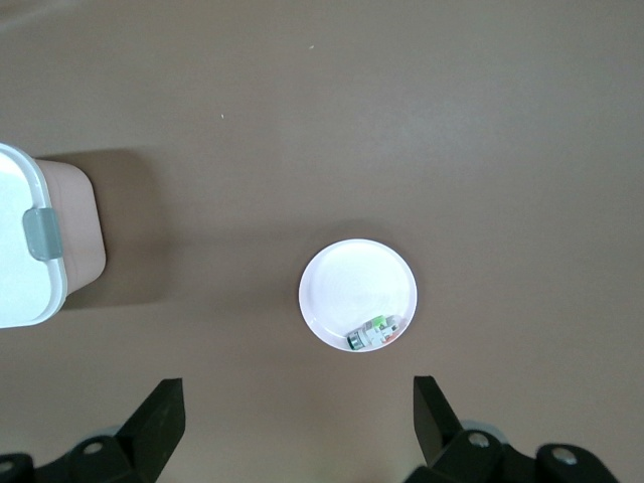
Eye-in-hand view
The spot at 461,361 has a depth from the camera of 63.5 cm.
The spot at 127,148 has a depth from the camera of 61.6 cm.
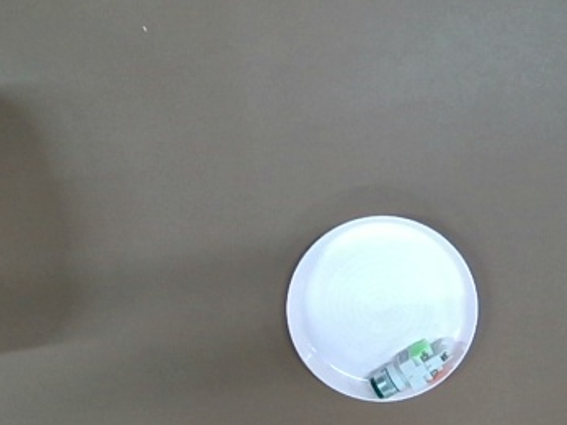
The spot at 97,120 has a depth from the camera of 63.5 cm.
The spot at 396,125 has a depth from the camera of 59.8 cm.
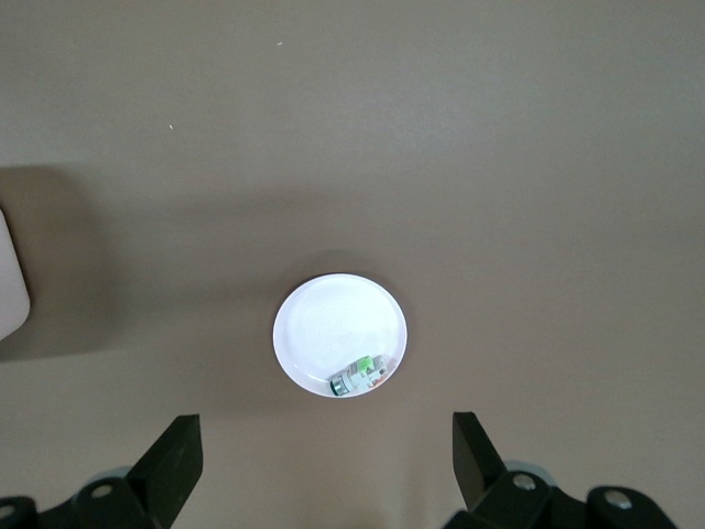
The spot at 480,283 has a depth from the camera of 59.5 cm.
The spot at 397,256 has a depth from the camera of 58.1 cm.
